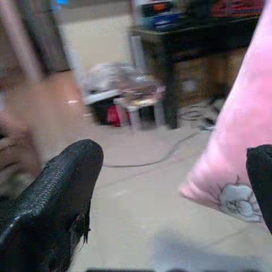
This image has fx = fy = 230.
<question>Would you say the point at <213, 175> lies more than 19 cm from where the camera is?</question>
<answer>yes</answer>
